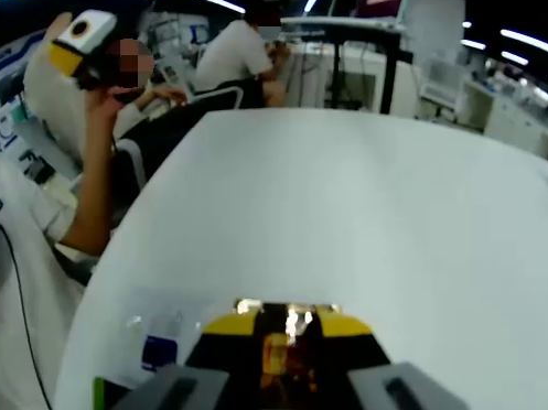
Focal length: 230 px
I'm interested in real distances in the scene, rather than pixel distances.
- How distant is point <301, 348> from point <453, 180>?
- 26.6 centimeters
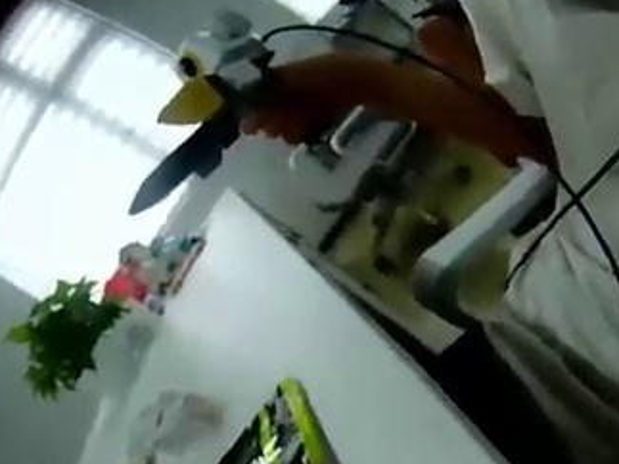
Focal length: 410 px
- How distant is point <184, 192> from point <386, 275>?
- 125.7 centimeters
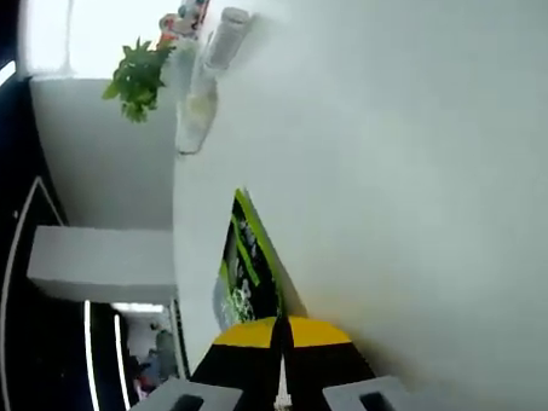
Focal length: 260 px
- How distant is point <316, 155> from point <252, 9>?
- 21.7 centimeters
